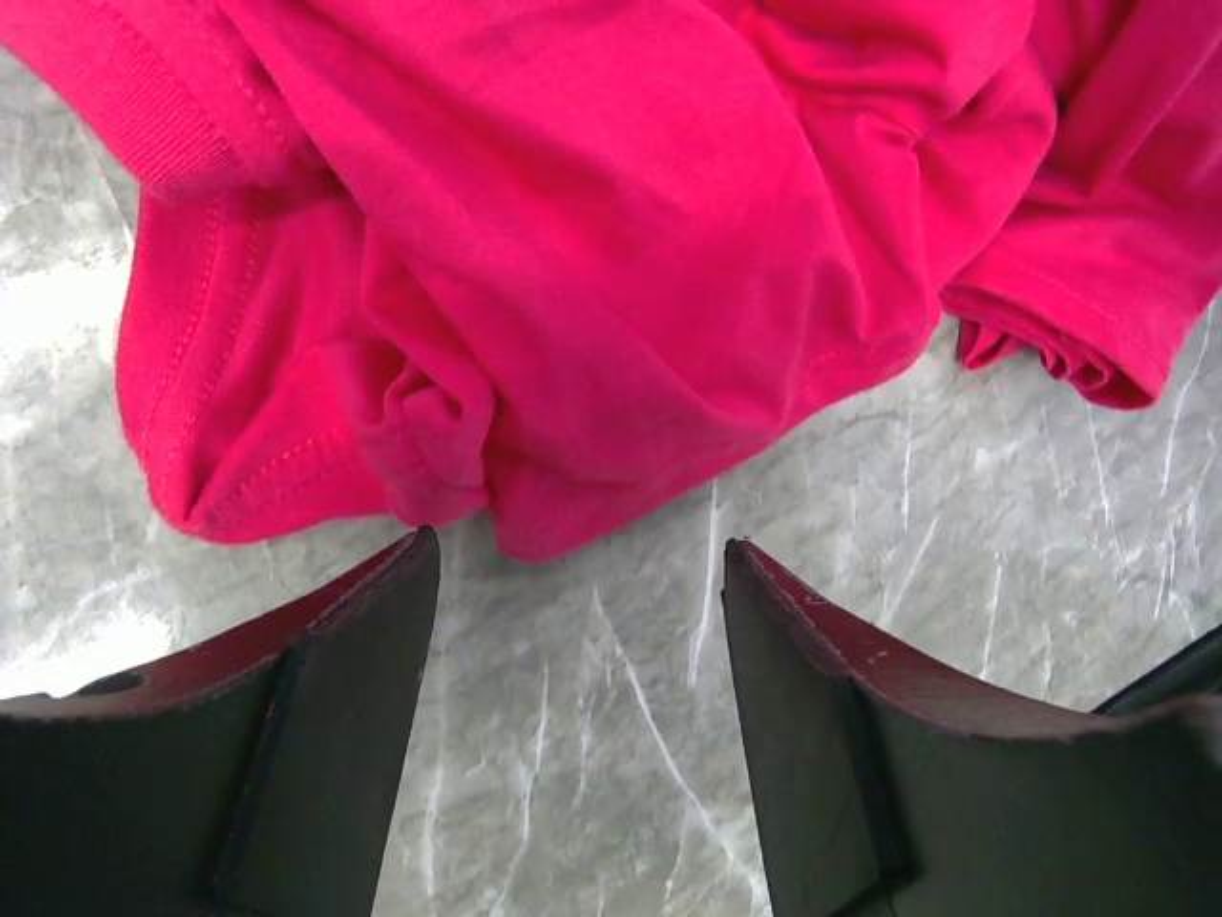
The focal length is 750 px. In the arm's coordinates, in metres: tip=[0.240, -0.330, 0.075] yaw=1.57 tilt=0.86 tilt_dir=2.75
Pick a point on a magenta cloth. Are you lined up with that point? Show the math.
Magenta cloth: at (524, 258)
Spot straight below the gripper: (520, 517)
Offset right in the image ≈ -0.006 m
Offset up in the image ≈ 0.059 m
Image right, in the arm's axes = (cos(yaw), sin(yaw)) = (cos(1.57), sin(1.57)) = (0.001, 1.000)
Image up, in the arm's axes = (-sin(yaw), cos(yaw)) = (-1.000, 0.001)
Move = offset right × image right + offset up × image up = -0.006 × (0.001, 1.000) + 0.059 × (-1.000, 0.001) = (-0.059, -0.006) m
Target = tip + move = (0.240, -0.330) + (-0.059, -0.006) = (0.181, -0.336) m
Length of the move = √((-0.059)² + (-0.006)²) = 0.059 m
Lined up (within 0.02 m)? 0.059 ≥ 0.02, so no
